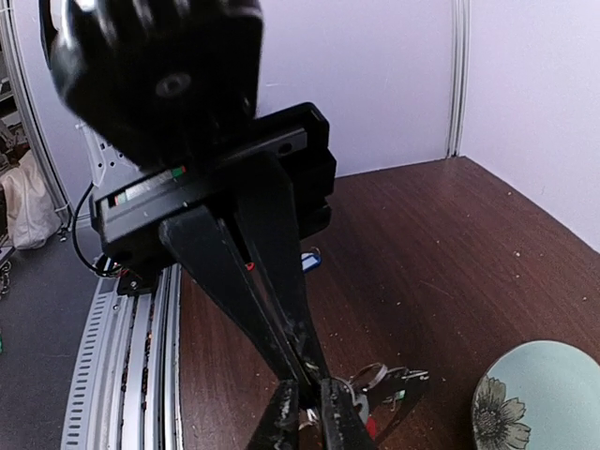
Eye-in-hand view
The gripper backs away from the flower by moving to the left.
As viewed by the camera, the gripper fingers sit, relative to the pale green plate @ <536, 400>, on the left.
